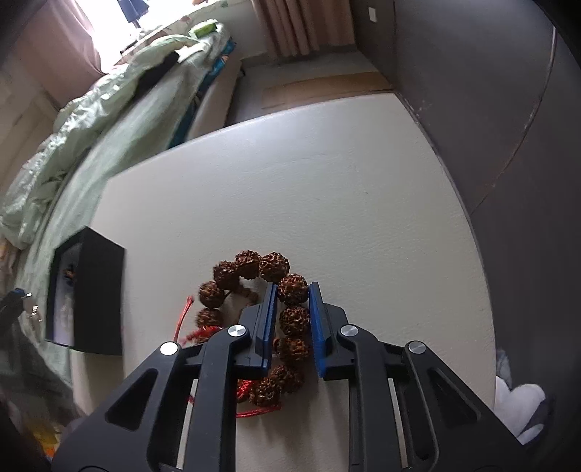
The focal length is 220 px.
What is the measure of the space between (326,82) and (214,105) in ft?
2.08

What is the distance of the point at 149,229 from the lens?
196 millimetres

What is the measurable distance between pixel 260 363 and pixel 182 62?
904 mm

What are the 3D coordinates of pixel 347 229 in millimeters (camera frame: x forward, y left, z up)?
(145, -38, 2)

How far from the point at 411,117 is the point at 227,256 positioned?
211 mm

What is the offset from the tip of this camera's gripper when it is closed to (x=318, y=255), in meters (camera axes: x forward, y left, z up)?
(0.014, -0.017, 0.022)

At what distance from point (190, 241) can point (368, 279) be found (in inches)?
5.58

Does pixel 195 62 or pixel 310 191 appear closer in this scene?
pixel 310 191

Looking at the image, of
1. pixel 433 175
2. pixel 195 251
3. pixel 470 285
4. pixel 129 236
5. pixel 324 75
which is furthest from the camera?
pixel 324 75

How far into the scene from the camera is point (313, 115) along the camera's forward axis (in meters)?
0.21

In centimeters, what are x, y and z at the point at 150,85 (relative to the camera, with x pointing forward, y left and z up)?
(50.2, 46.1, 48.2)

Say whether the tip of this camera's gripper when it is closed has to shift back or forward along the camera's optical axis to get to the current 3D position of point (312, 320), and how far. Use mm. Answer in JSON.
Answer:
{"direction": "back", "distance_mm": 34}

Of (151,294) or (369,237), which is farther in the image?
(151,294)

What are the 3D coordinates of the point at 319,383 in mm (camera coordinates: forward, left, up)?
(108, -17, -87)

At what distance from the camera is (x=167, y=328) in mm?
145

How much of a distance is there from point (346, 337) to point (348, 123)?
0.19 metres

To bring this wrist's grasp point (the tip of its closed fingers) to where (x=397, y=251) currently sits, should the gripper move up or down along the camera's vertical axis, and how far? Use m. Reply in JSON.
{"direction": "up", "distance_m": 0.025}

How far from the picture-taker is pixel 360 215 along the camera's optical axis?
14.7 cm

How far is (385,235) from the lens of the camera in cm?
13.6

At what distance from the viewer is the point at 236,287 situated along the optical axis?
137 millimetres

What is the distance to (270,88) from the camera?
3.605 ft

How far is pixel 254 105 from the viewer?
1.04 meters

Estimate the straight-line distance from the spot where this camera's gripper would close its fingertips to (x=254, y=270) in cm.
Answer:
2.8

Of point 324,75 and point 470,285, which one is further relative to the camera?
point 324,75

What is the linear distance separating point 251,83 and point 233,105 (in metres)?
0.26

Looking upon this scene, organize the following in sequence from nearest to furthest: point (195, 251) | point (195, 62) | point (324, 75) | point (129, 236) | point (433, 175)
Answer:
point (433, 175) → point (195, 251) → point (129, 236) → point (195, 62) → point (324, 75)

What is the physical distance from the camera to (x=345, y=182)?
0.529 feet
